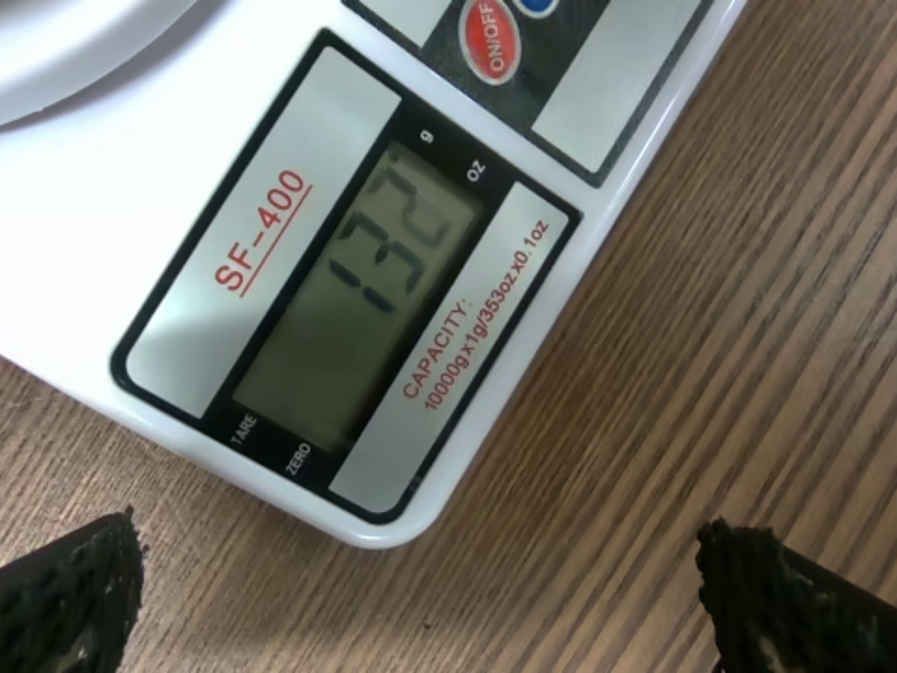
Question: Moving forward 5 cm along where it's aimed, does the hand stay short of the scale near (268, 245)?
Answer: no

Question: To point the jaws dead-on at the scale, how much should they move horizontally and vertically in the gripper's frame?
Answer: left by 2.7 cm, then up by 4.2 cm

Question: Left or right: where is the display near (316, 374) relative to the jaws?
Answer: left

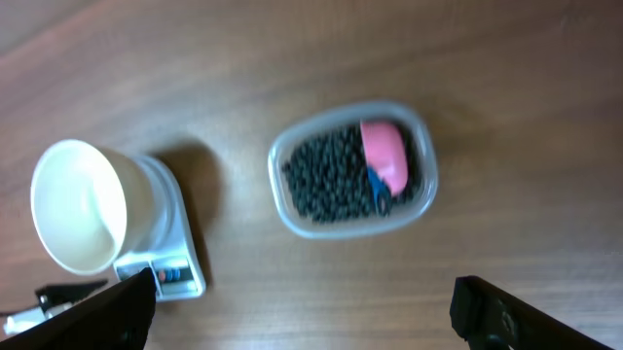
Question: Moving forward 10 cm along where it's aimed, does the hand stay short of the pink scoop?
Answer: yes

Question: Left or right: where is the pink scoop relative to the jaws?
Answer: right

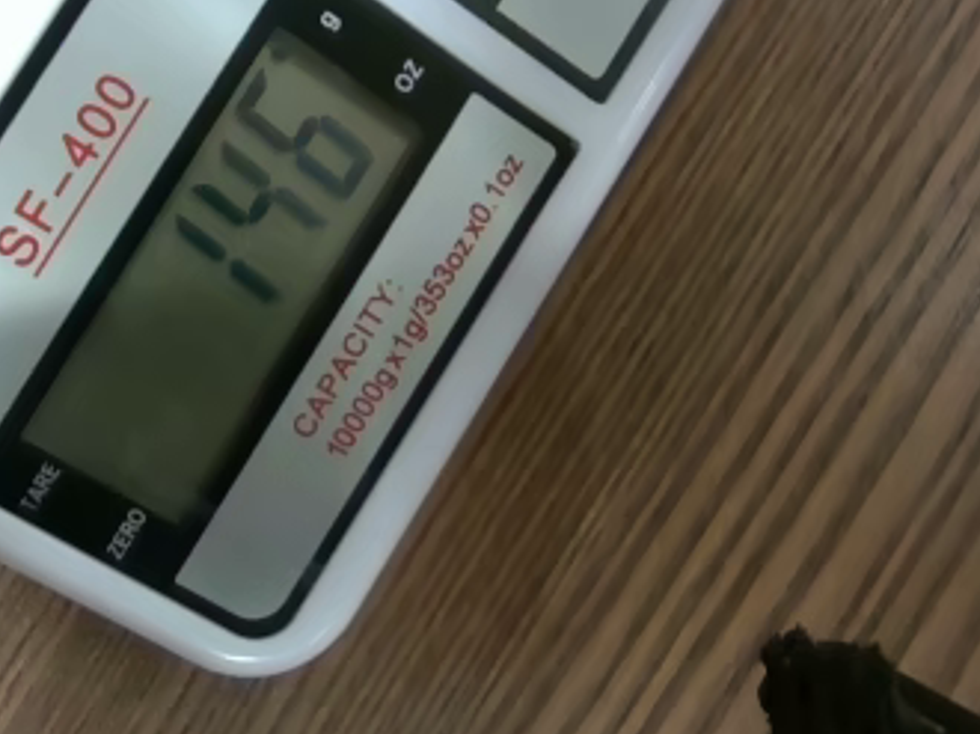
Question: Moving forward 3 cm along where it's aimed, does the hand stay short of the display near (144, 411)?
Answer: no

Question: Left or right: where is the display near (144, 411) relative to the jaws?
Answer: left

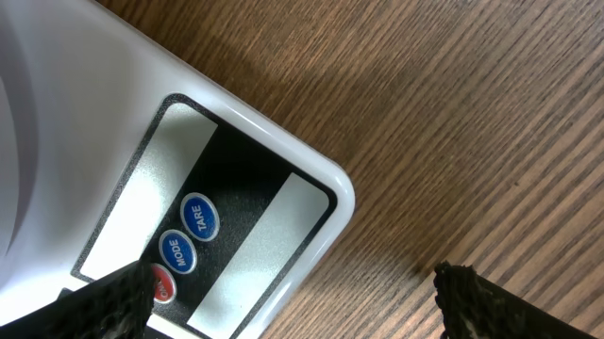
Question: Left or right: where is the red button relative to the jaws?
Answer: left

